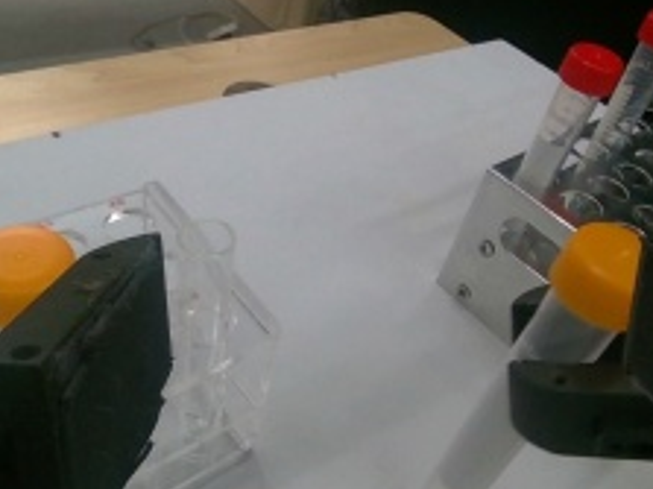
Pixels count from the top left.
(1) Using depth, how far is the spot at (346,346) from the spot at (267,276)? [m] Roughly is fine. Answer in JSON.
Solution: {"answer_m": 0.05}
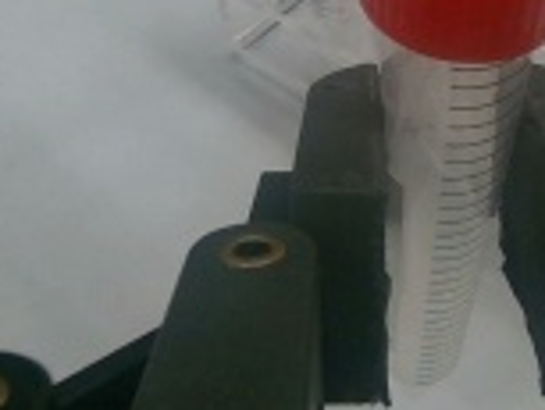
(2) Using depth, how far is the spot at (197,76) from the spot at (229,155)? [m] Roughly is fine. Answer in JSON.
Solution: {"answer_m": 0.04}
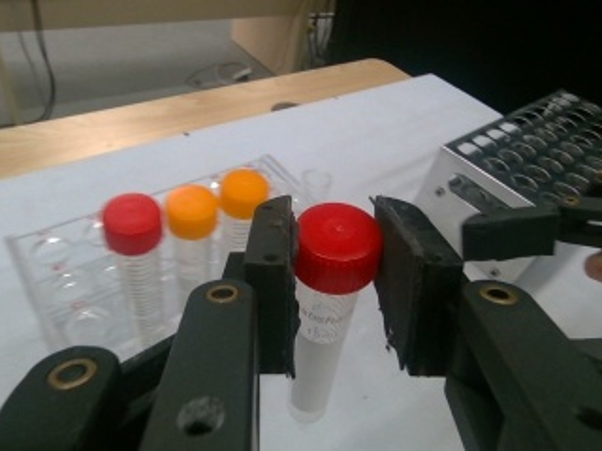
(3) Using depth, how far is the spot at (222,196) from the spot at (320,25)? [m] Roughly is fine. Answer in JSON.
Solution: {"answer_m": 2.04}
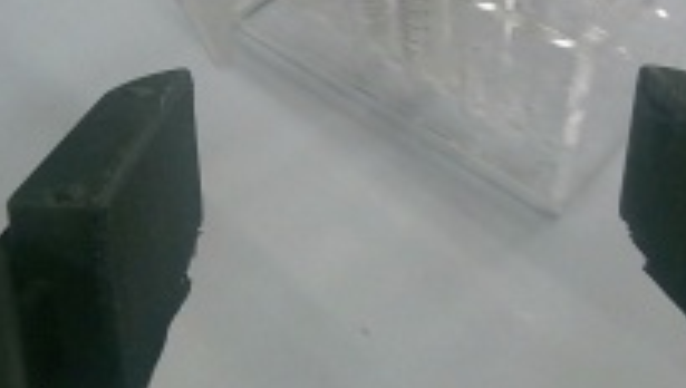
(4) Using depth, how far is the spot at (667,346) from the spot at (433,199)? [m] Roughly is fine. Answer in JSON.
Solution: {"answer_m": 0.08}
